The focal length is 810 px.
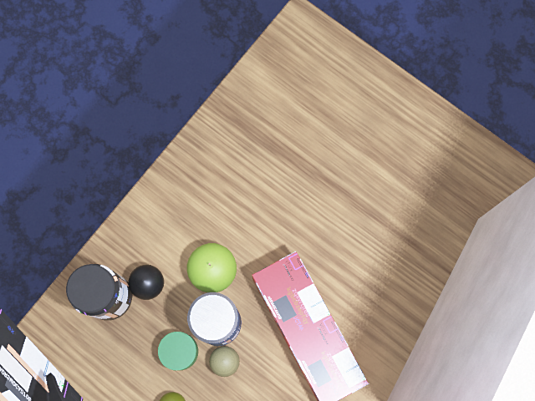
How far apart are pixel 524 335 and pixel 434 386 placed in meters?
0.255

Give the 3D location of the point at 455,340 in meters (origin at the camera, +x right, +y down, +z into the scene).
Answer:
(0.208, 0.155, 0.894)

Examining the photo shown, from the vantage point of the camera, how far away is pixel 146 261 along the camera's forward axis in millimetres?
1187

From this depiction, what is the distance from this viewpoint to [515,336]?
0.662 metres

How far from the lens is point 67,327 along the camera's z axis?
1.168 m

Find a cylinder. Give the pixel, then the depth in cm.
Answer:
[178, 351], 112.4 cm

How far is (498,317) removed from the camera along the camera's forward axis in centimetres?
75.3

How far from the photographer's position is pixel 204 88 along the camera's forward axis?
77.05 inches

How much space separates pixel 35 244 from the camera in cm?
188.1

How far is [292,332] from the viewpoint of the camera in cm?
109.2

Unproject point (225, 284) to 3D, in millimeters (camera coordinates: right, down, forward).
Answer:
(-59, 118, 1132)

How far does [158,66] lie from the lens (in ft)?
6.462

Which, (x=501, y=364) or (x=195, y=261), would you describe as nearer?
(x=501, y=364)

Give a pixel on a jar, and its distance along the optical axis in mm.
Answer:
(99, 292), 1050 mm

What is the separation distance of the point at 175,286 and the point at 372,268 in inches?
11.34

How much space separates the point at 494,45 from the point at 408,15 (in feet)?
0.728

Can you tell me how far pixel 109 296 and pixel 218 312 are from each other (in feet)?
0.467

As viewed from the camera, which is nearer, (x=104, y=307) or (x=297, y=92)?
(x=104, y=307)

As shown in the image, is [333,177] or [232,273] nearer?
[232,273]
